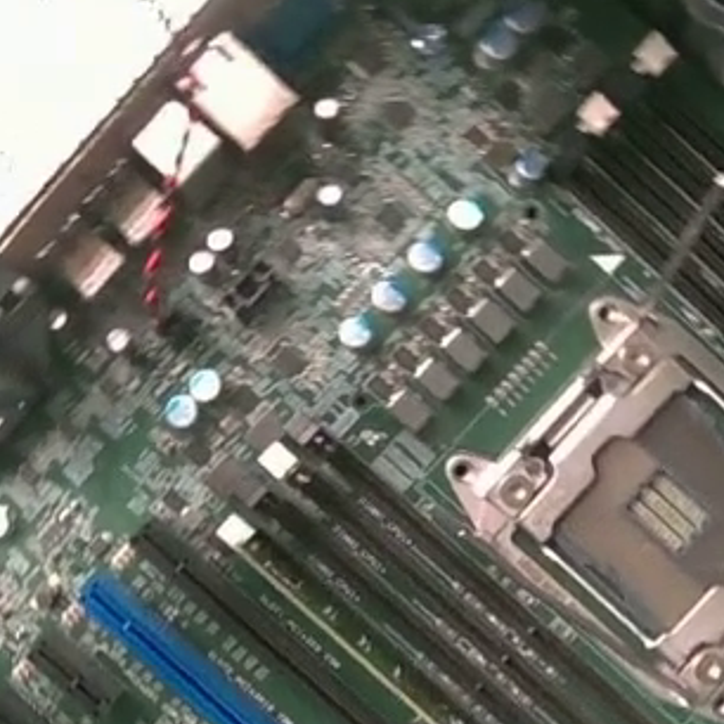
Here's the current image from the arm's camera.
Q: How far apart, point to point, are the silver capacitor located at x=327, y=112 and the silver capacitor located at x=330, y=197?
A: About 0.9 inches, straight-line.
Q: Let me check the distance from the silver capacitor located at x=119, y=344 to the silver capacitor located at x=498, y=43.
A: 4.9 inches or so.
